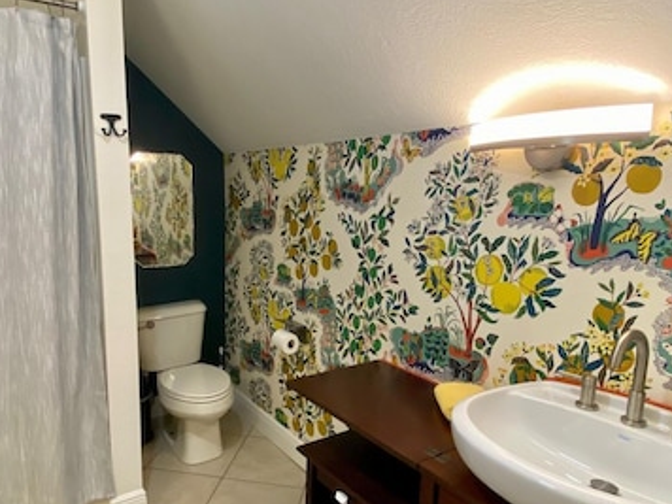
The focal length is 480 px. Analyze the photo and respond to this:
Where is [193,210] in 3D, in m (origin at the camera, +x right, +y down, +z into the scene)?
(-0.82, -0.23, 2.68)

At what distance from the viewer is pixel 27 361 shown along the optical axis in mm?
1574

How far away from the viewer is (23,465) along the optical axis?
63.4 inches

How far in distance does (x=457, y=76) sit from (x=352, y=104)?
0.46 meters

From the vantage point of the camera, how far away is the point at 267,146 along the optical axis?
2347mm

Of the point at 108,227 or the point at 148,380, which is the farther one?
the point at 148,380

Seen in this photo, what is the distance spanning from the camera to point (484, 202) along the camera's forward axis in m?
1.46

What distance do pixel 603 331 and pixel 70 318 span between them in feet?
5.47

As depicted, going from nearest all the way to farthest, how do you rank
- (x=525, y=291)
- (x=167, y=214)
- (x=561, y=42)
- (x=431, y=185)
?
(x=561, y=42), (x=525, y=291), (x=431, y=185), (x=167, y=214)

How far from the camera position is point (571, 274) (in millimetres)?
1274

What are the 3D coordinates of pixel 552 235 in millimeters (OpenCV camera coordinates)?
(565, -39, 1309)

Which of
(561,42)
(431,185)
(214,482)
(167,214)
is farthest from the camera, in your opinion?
(167,214)

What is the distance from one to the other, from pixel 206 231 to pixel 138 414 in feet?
3.98

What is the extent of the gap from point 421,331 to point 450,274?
0.24 m

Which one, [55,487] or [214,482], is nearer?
[55,487]

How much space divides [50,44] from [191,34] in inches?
20.7

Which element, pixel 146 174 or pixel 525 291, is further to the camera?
pixel 146 174

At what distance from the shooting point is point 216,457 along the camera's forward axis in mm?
2287

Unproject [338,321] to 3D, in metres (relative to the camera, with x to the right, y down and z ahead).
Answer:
(0.00, 0.31, 2.02)

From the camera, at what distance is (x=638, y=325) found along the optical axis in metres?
1.15

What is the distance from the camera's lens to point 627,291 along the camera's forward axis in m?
1.17

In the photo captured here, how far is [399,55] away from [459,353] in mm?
921

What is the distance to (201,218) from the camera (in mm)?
2719
